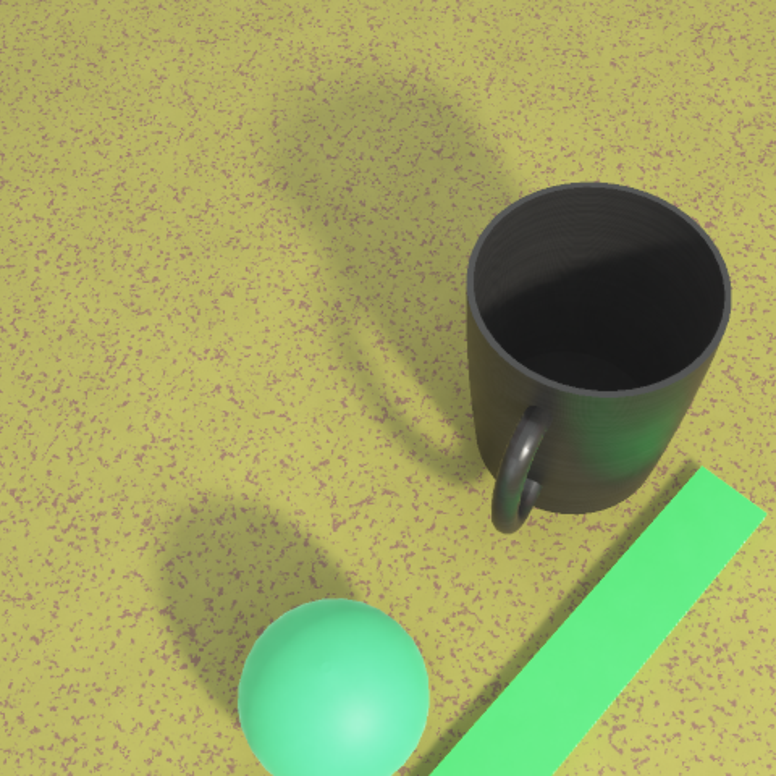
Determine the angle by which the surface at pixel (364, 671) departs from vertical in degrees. roughly 67 degrees
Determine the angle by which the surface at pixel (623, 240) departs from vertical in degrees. roughly 2 degrees
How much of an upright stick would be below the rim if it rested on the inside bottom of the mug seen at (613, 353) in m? roughly 0.104 metres
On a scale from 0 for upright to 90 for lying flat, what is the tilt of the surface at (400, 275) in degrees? roughly 90 degrees
